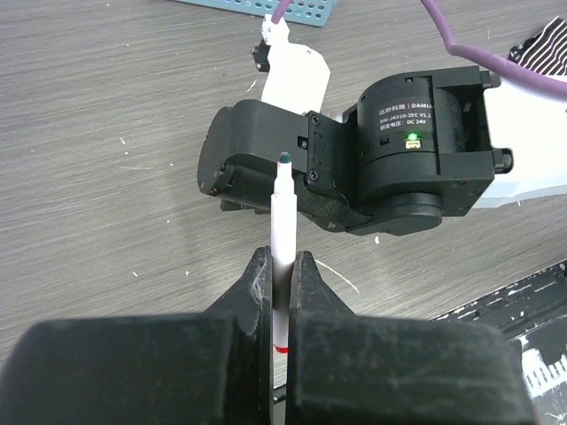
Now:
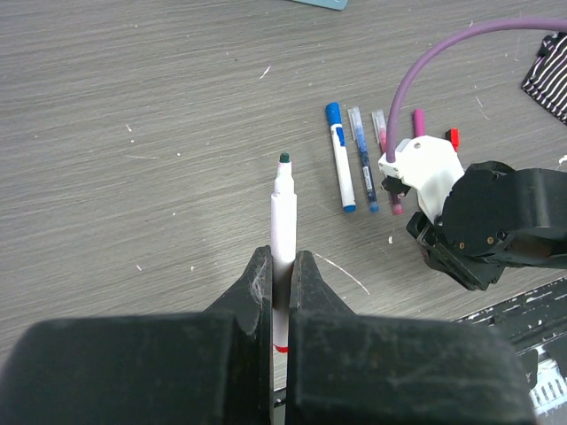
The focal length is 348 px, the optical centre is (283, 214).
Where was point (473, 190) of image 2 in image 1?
moved
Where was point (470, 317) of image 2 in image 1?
[456, 311]
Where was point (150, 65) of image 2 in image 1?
[142, 81]
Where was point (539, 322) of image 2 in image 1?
[522, 314]
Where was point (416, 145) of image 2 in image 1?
moved
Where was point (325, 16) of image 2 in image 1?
[307, 32]
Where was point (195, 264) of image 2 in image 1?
[190, 269]
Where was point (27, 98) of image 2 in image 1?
[24, 115]
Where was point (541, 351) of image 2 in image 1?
[525, 342]
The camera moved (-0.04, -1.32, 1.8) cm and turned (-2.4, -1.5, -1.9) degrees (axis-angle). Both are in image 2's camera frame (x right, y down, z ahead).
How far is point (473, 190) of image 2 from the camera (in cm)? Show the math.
In image 1: it moved, so can't triangulate
Depth by eye: about 22.1 cm
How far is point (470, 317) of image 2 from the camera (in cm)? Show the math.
In image 1: (456, 311)
Lens distortion: small
With the camera's turn undone = (456, 311) rotated by (2.4, 1.5, 1.9) degrees = (462, 302)
Parallax in y = 302 - 317 = -15 px
Pixels from centre = 302 - 214 = 88 px
Depth = (focal length * move down - pixels from centre * move ahead) / parallax = (348 * (-1.32) - 88 * 1.8) / (-15) = (-459.36 - 158.4) / (-15) = -617.76 / (-15) = 41.2 cm
